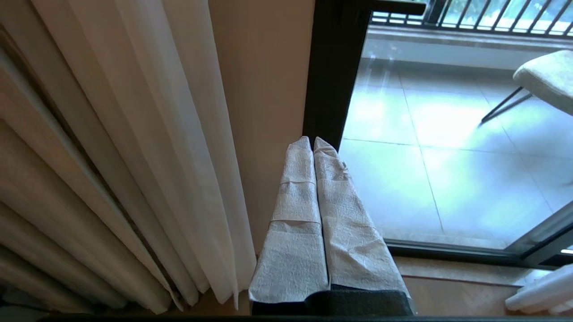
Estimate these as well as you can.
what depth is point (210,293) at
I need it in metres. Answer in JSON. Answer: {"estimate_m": 1.142}
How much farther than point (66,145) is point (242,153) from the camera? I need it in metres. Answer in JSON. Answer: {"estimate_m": 0.259}
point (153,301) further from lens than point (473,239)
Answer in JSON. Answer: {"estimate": false}
